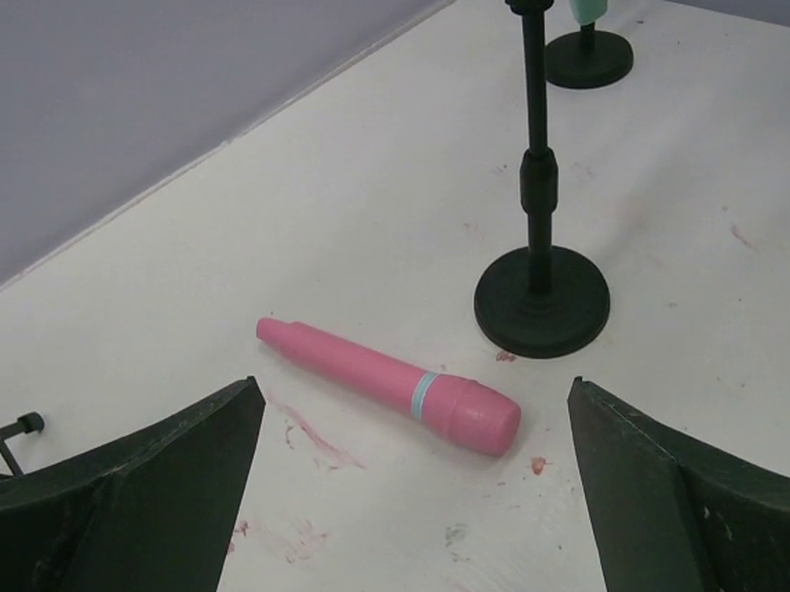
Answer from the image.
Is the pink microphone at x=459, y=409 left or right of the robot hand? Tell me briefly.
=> Right, I think.
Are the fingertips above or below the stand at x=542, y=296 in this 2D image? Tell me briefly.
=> In the 2D image, the fingertips are below the stand at x=542, y=296.
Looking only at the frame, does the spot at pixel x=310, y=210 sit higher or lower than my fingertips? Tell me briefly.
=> In the frame, the spot at pixel x=310, y=210 appears higher than the fingertips.
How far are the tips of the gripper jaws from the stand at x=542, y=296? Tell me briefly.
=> Looks like 30.3 cm.
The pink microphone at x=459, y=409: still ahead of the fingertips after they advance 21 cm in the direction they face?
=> No
